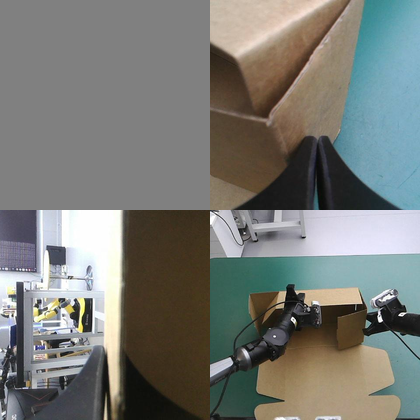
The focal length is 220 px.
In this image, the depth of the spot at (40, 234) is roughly 4.12 m.
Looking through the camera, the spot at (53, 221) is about 4.17 m away.
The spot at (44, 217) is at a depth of 4.10 m.
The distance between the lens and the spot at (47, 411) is 0.06 m.
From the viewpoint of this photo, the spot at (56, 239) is 4.25 m away.
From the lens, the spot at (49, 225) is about 4.15 m away.
